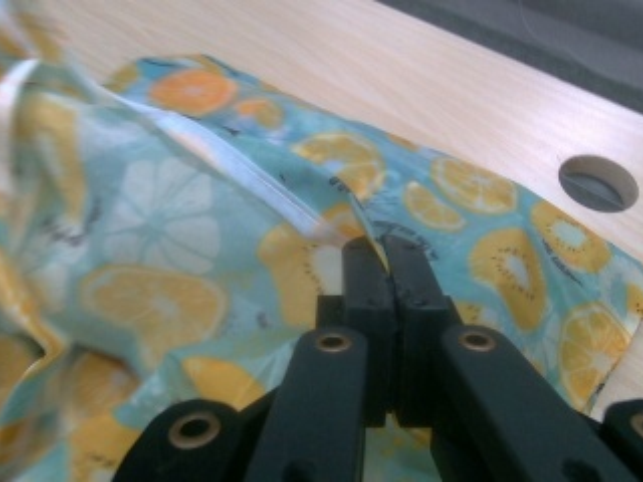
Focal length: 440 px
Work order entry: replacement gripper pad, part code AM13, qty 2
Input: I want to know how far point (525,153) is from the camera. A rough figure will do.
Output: 30 cm
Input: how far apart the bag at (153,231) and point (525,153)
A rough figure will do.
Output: 25 cm
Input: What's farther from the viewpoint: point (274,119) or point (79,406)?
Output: Point (274,119)
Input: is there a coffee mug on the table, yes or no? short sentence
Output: No, there's no coffee mug in view.
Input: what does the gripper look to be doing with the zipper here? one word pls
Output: Unzipping
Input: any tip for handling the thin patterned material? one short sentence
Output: Hold the material steady near the zipper and pull gently so it doesn't bunch up or tear.
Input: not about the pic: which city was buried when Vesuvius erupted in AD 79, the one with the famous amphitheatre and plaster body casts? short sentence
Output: It was Pompeii.
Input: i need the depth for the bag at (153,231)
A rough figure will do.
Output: 17 cm
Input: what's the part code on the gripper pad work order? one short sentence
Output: The part code is AM13.
